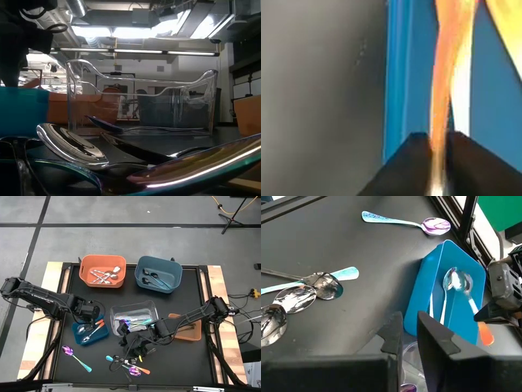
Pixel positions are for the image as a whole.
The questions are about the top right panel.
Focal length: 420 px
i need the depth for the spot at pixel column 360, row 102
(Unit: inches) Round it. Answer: It's about 7 inches away.
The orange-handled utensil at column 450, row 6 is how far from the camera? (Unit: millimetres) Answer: Around 163 millimetres.
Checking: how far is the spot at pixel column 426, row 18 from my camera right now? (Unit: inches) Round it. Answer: About 7 inches from the camera.
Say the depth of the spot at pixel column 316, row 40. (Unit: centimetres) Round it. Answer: Looks like 18 centimetres.
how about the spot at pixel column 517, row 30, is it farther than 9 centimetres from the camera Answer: yes
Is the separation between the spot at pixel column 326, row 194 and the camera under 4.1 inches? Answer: no
